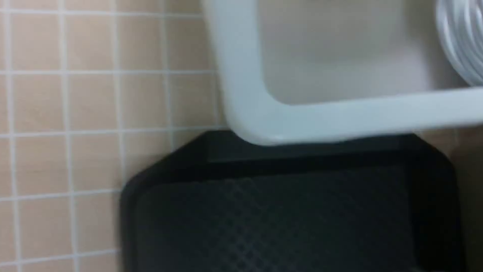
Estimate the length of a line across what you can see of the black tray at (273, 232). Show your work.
Physical size ≈ 30.2 cm
Edge pixels: (122, 246), (461, 246)
Size in the image = 461 - 122 = 339 px
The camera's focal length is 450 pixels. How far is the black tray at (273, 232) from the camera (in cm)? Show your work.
Depth = focal length · physical size / size in the image = 450 · 30.2 / 339 = 40.1 cm
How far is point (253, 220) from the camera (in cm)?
38.9
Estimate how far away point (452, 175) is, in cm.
41.6
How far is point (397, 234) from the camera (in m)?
0.424
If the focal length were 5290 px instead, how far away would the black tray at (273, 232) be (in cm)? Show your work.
Depth = focal length · physical size / size in the image = 5290 · 30.2 / 339 = 471.3 cm
